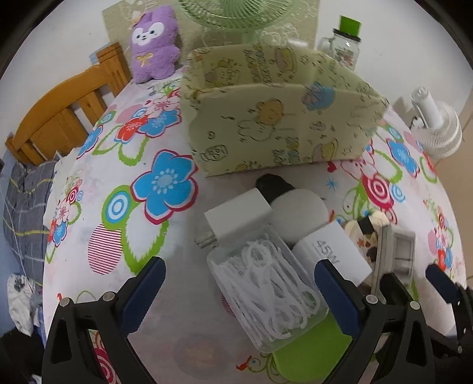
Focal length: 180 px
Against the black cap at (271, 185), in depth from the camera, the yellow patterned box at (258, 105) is closer.
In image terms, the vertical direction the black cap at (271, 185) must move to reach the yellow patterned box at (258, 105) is up.
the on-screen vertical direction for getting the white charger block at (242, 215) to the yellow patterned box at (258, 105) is up
